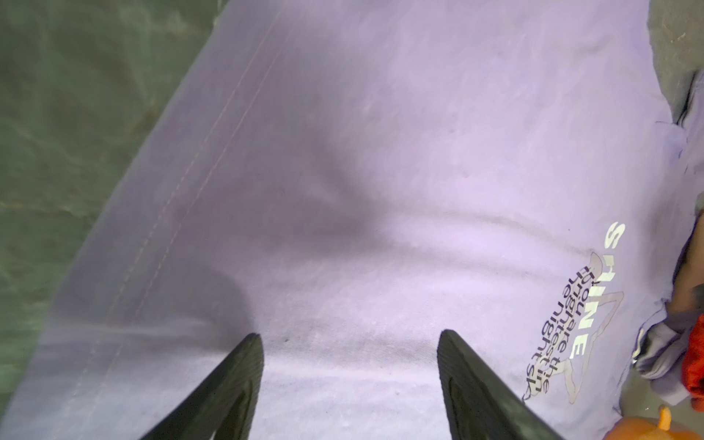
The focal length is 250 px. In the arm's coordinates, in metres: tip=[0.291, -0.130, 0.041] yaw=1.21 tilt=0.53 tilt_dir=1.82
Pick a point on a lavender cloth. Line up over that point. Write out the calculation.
Lavender cloth: at (399, 168)
Spot straight below the gripper: (322, 311)
Error right in the picture ~ 0.040 m
Error up in the picture ~ 0.064 m
Picture right, in the arm's axes = (cos(yaw), sin(yaw)) = (cos(1.21), sin(1.21)) = (0.353, 0.936)
Picture up, in the arm's axes = (-sin(yaw), cos(yaw)) = (-0.936, 0.353)
Move = error right * picture right + error up * picture up = 0.040 * (0.353, 0.936) + 0.064 * (-0.936, 0.353) = (-0.046, 0.060) m
Goal = tip + move = (0.291, -0.130) + (-0.046, 0.060) = (0.245, -0.070) m
Distance to move = sqrt((-0.046)**2 + 0.060**2) = 0.076 m
Already lined up (within 0.02 m)? 0.076 >= 0.02, so no
